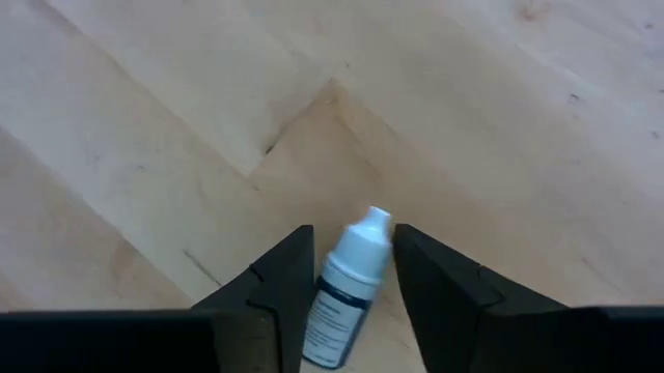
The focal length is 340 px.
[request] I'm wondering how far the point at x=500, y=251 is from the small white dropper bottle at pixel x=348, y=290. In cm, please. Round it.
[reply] Straight line: 5 centimeters.
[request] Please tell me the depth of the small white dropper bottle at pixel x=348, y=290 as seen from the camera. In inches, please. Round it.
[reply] Approximately 4 inches.
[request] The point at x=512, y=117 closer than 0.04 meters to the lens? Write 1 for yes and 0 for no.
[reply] 0
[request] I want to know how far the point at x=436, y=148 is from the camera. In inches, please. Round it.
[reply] Roughly 4 inches from the viewpoint.
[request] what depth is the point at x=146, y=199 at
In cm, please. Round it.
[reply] Roughly 12 centimeters.
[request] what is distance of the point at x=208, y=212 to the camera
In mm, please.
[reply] The camera is 116 millimeters from the point at x=208, y=212.
